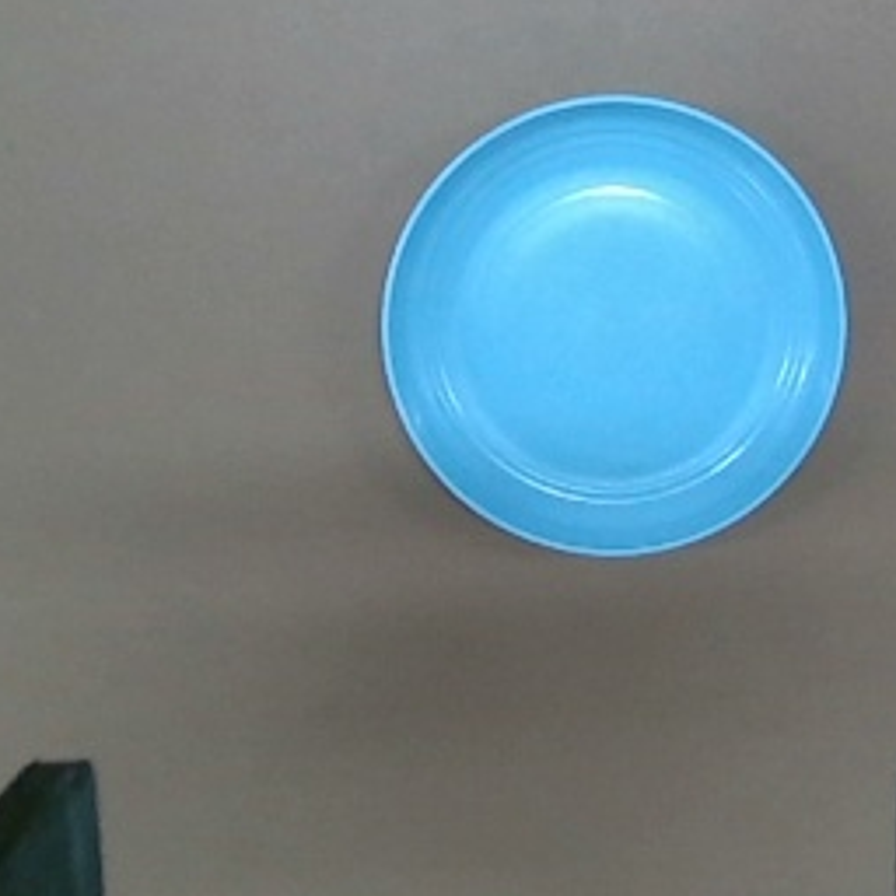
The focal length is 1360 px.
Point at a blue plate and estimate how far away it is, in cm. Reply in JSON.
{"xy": [614, 323], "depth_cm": 59.6}
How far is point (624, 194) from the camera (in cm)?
59.0
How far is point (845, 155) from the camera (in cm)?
59.9
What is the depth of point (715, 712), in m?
0.620
